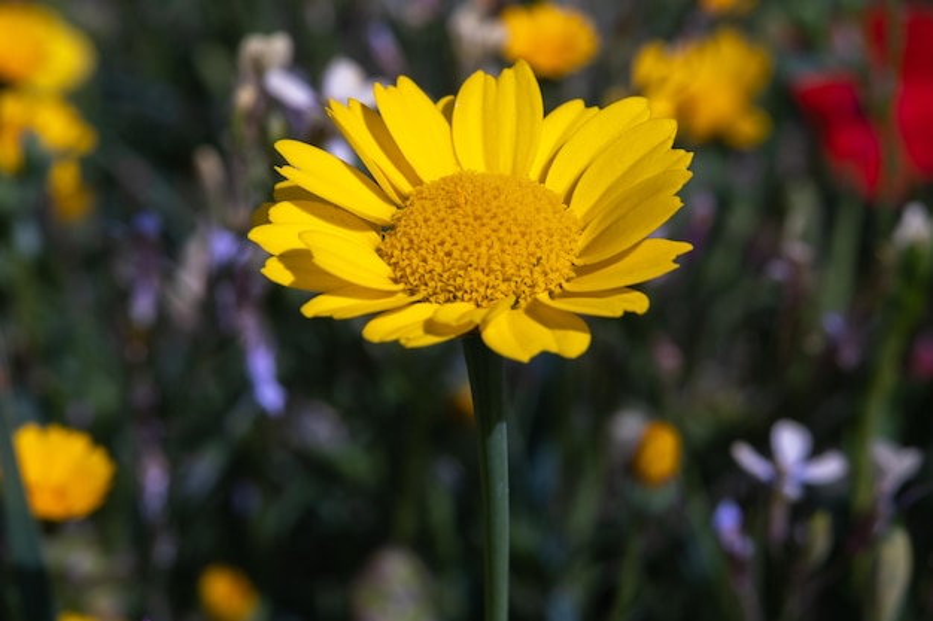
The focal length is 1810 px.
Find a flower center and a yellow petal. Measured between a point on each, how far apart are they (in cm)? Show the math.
Flower center: pixel (482, 240), depth ≈ 21.5 cm
Yellow petal: pixel (629, 267), depth ≈ 20.6 cm
Gap across the image ≈ 1.7 cm
Depth gap = 21.5 − 20.6 = 0.9 cm
Straight-line distance = √(gap across the image² + depth gap²) = √(1.7² + 0.9²) = 1.9 cm
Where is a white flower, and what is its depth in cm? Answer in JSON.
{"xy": [790, 460], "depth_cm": 27.5}
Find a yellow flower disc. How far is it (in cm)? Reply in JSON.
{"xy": [479, 216], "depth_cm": 21.6}
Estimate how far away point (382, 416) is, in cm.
33.9
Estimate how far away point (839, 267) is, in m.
0.366
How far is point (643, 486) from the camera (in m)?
0.286
